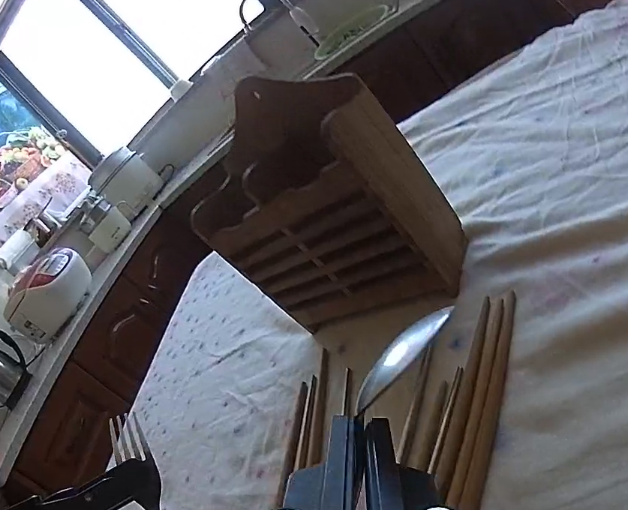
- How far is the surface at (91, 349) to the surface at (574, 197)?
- 49.9 inches
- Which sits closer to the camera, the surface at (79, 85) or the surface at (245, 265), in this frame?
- the surface at (245, 265)
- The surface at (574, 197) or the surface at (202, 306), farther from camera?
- the surface at (202, 306)
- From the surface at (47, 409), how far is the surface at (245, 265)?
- 38.7 inches
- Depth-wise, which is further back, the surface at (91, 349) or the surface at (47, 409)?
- the surface at (91, 349)
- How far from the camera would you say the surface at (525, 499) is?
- 6.3 inches
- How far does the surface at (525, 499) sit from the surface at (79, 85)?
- 104.8 inches
